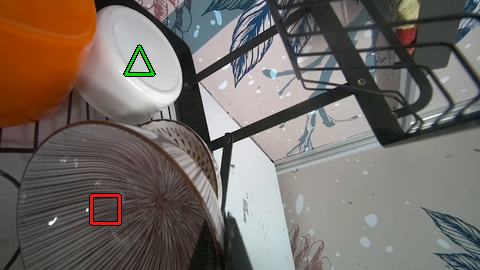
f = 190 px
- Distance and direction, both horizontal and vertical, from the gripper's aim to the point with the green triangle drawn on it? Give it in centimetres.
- 7.2 centimeters to the left and 5.6 centimeters up
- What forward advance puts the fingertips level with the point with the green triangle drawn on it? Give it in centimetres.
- Around 11.8 centimeters
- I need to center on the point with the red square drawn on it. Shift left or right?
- Left
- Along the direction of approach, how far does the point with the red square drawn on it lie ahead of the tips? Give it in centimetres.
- Around 2.6 centimeters
